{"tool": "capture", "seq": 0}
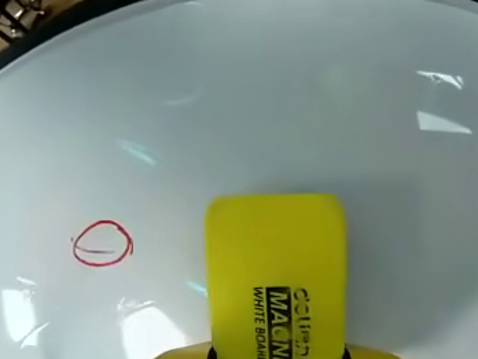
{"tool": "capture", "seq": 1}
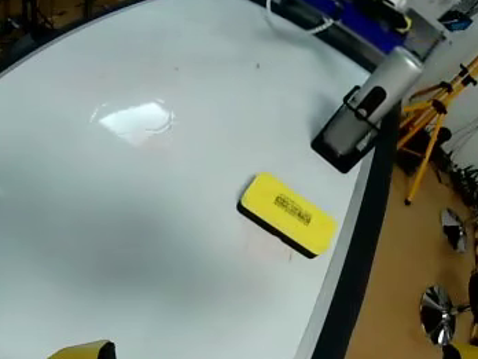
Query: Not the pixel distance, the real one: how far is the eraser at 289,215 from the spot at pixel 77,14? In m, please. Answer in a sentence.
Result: The Euclidean distance from the eraser at 289,215 to the spot at pixel 77,14 measures 2.065 metres.
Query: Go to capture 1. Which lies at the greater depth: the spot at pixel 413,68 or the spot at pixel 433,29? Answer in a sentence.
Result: Out of the spot at pixel 413,68 and the spot at pixel 433,29, the one further from the camera is the spot at pixel 433,29.
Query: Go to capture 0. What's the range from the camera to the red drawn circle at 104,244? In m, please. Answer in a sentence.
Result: Relative to the camera, the red drawn circle at 104,244 sits at a depth of 0.136 metres.
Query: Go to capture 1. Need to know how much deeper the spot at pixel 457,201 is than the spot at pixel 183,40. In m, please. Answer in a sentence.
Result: Seen from the camera, the spot at pixel 457,201 lies further off than the spot at pixel 183,40 by about 1.490 metres.
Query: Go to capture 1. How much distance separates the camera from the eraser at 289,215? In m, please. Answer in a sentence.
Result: The eraser at 289,215 appears at a camera distance of 0.310 metres.
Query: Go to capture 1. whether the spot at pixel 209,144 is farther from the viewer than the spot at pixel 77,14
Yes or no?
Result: No
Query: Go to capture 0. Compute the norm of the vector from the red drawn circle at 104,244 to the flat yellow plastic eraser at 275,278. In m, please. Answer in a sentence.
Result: The real-world distance between the red drawn circle at 104,244 and the flat yellow plastic eraser at 275,278 is approximately 0.097 metres.
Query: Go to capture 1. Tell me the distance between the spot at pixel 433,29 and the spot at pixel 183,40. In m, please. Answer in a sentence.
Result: The real-world distance between the spot at pixel 433,29 and the spot at pixel 183,40 is approximately 2.139 metres.
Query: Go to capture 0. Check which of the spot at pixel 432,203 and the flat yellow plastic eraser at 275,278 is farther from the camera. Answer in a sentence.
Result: As for the spot at pixel 432,203 and the flat yellow plastic eraser at 275,278, the farther away is the spot at pixel 432,203.
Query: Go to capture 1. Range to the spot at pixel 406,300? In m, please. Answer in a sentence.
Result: Measured from the camera, the spot at pixel 406,300 is 1.245 metres away.
